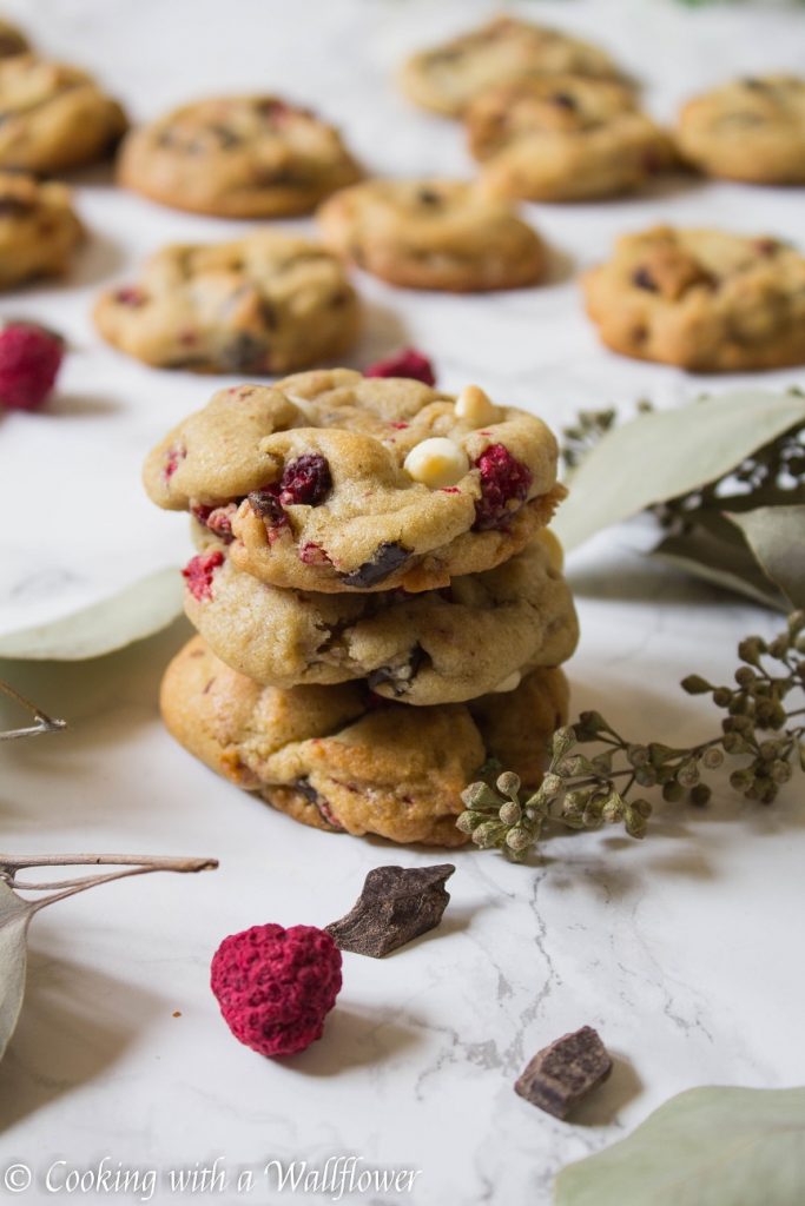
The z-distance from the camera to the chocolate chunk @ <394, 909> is 13.3 inches.
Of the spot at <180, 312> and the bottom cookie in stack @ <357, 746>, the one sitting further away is the spot at <180, 312>.
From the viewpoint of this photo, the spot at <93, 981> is 13.1 inches away.
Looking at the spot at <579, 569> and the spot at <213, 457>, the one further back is the spot at <579, 569>.
